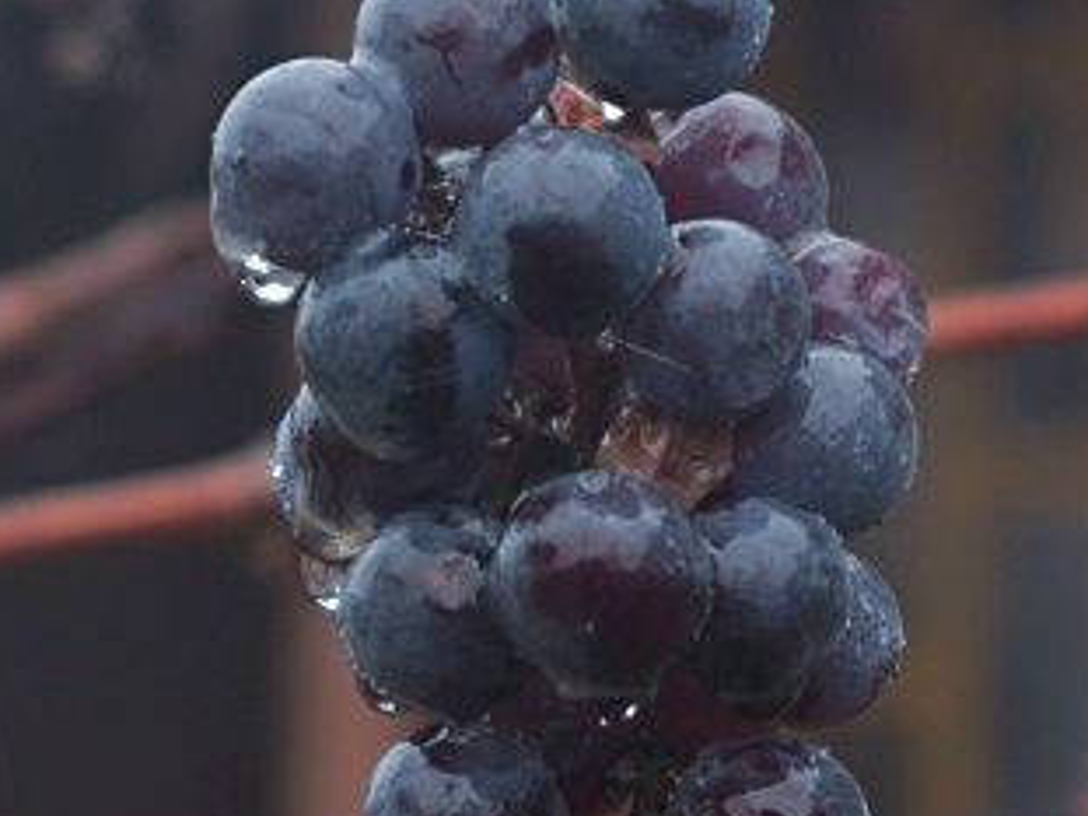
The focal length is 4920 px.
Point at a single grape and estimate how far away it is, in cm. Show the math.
Pixel: (599, 583)
Opposite edges: (568, 474), (634, 698)
Size in pixels = sqrt((634 - 568)**2 + (698 - 474)**2) = 234 px
Real size ~ 1.5 cm
Distance = focal length * real size / size in pixels = 4920 * 1.5 / 234 = 31.5 cm
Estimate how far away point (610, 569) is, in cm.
31.6
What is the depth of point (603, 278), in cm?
31.8
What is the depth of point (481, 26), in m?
0.321
